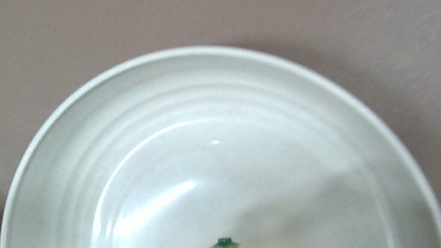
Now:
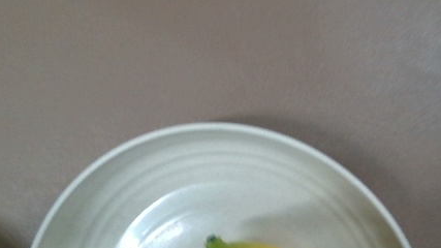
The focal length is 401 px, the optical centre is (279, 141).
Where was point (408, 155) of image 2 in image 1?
[387, 93]
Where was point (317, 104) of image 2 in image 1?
[285, 46]
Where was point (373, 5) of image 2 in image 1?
out of view
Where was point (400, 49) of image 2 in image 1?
out of view
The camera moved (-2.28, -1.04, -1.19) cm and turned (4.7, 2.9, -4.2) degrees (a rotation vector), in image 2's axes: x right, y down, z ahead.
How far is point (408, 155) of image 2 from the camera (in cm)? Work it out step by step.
In image 1: (387, 93)
Lens distortion: small
Without the rotation = (387, 93) rotated by (-4.7, -2.9, 4.2) degrees = (367, 134)
Parallax in x = 367 − 408 = -41 px
Pixels from centre = 367 − 279 = 88 px
Depth = (focal length × move right − pixels from centre × move ahead) ÷ parallax = (401 × (-2.28) − 88 × (-1.19)) ÷ (-41) = (-914.28 − (-104.72)) ÷ (-41) = -809.56 ÷ (-41) = 19.7 cm
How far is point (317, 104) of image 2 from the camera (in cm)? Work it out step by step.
In image 1: (285, 46)
Lens distortion: small
Without the rotation = (285, 46) rotated by (-4.7, -2.9, 4.2) degrees = (270, 80)
Parallax in x = 270 − 317 = -47 px
Pixels from centre = 270 − 279 = -9 px
Depth = (focal length × move right − pixels from centre × move ahead) ÷ parallax = (401 × (-2.28) − (-9) × (-1.19)) ÷ (-47) = (-914.28 − 10.71) ÷ (-47) = -924.99 ÷ (-47) = 19.7 cm
